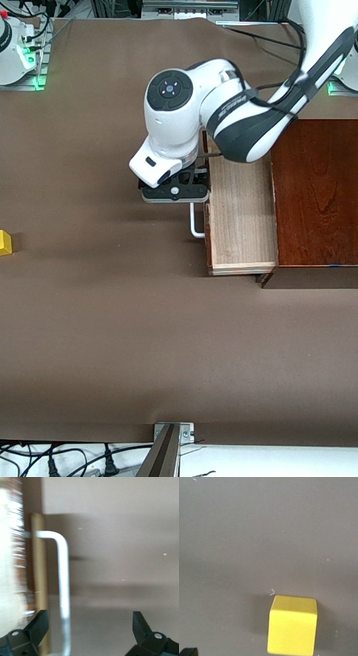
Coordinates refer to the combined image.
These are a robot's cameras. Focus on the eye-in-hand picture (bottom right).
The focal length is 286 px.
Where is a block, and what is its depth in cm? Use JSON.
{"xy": [293, 625], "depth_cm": 29.7}
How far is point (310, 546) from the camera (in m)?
0.330
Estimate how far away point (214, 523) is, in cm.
32.9
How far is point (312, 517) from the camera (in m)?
0.323
